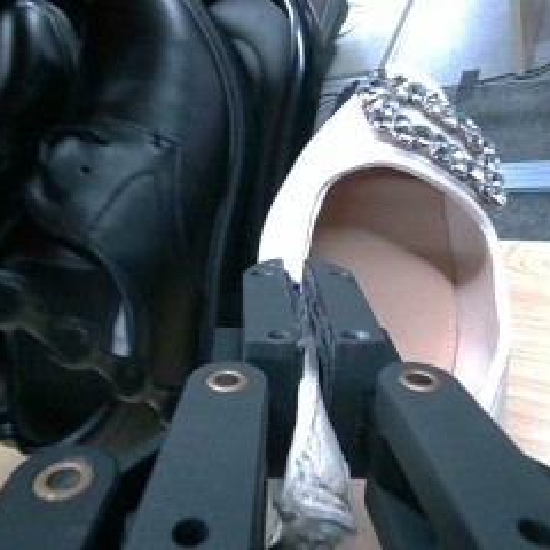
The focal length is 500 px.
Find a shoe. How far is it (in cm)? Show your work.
Location: (118, 241)
Edge pixels: (23, 205), (227, 249)
Size in pixels = √((227 − 23)² + (249 − 205)²) = 209 px
Real size ≈ 9.3 cm
Depth = focal length × real size / size in pixels = 500 × 9.3 / 209 = 22.2 cm
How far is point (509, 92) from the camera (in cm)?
134.5
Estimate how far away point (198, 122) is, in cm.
24.6
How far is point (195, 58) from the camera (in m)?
0.258
